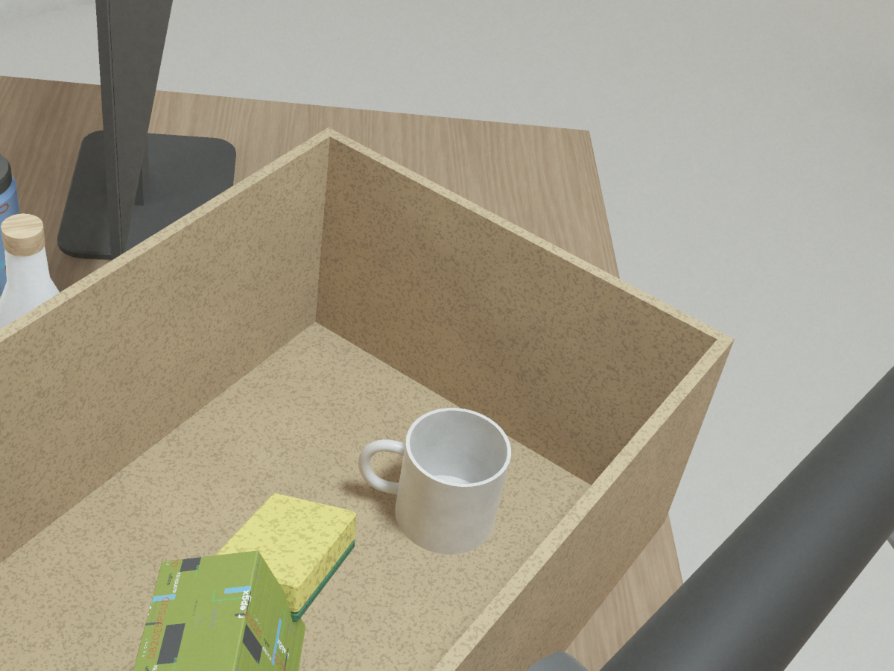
1. Answer this for the image: the sponge located at (297, 545) closer to the camera than point (0, 281)? Write 1 for yes and 0 for no.
1
2. For the log: distance between point (455, 185) and the monitor located at (127, 115)? Report lengths in cm.
About 47.2 centimeters.
3. Which is the closer of the two, the monitor located at (127, 115) or point (159, 637)?
Point (159, 637).
4. Compare the depth of point (455, 185) and the mug located at (450, 458). Which is farther?
Point (455, 185).
5. At what distance from the camera does point (95, 258) appear? Report lengths in cm.
About 127.6 centimeters.
6. how much further is point (598, 27) than point (114, 568) from the cam
Report lengths in cm.
About 276.8 centimeters.
7. how far away is point (176, 543) from the camera in this shot
Report lengths in cm.
About 103.0 centimeters.
8. what is distance between point (176, 543) and the mug located at (450, 458)
Report lengths in cm.
About 24.1 centimeters.
